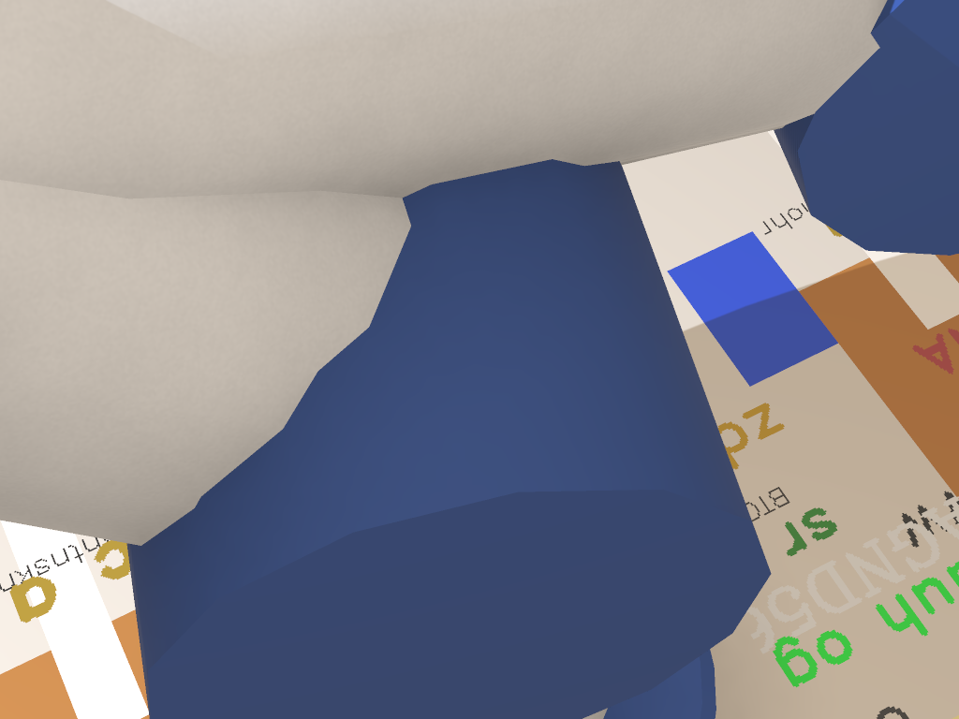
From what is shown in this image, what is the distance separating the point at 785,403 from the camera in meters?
0.519

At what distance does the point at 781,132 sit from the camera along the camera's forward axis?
33.8cm

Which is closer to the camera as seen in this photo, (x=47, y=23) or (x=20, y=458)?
(x=47, y=23)

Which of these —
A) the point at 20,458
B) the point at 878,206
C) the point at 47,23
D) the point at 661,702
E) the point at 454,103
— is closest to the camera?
the point at 47,23

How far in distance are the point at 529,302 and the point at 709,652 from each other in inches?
8.70

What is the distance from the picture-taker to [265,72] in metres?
0.218

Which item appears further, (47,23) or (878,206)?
(878,206)

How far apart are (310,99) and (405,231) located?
3.3cm

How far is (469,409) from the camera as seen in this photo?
23.4 centimetres

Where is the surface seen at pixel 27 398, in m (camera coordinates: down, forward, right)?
(0.005, 0.214, -0.060)

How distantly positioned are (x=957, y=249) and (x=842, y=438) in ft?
0.504

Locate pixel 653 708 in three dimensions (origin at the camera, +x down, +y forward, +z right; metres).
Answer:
(0.094, 0.432, 0.047)

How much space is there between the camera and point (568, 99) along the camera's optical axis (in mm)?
256

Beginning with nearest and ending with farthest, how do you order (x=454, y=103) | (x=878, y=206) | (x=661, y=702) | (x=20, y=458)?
(x=20, y=458) < (x=454, y=103) < (x=878, y=206) < (x=661, y=702)

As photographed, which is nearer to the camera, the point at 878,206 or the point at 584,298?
the point at 584,298

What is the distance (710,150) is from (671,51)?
31.6 cm

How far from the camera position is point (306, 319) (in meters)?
0.235

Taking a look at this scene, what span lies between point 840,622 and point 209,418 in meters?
0.296

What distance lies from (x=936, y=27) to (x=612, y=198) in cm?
7.2

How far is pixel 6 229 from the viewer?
0.203 m

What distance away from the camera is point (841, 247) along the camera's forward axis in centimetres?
55.0

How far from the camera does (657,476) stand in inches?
9.35

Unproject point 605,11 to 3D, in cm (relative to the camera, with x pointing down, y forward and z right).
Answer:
(-5.4, 25.1, 2.0)
